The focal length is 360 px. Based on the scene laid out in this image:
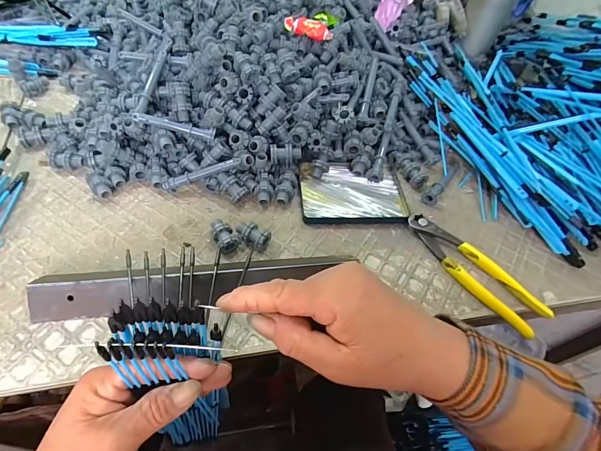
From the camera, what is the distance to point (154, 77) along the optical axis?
43.9 centimetres

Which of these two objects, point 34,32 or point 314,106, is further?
point 34,32

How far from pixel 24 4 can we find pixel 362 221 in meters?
0.709

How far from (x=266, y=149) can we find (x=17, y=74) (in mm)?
403

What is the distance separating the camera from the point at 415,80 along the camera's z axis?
0.528m

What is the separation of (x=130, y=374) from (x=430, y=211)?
0.376m

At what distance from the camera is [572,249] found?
41.9 cm

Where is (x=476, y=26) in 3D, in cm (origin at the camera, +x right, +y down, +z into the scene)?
(28.7, -32.7, 61.9)

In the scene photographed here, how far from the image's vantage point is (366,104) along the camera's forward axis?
19.59 inches

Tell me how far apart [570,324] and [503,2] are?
66.3 cm

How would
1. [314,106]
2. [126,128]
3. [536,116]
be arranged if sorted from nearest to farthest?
[126,128], [314,106], [536,116]

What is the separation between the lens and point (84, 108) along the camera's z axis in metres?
0.449

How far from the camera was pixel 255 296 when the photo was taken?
20.4 centimetres

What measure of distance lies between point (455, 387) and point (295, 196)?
0.938ft

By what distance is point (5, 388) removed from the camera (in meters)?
0.282

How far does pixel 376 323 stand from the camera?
193 mm

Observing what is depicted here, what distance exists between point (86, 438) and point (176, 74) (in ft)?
1.404

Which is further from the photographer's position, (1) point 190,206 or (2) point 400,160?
(2) point 400,160

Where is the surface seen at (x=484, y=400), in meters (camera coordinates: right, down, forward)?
(0.102, 0.098, 0.204)

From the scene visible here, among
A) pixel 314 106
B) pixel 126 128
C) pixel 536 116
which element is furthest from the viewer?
pixel 536 116

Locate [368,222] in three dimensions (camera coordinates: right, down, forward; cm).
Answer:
(8.1, -0.3, 43.6)

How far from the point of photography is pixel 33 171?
16.62 inches

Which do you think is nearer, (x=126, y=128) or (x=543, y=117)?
(x=126, y=128)
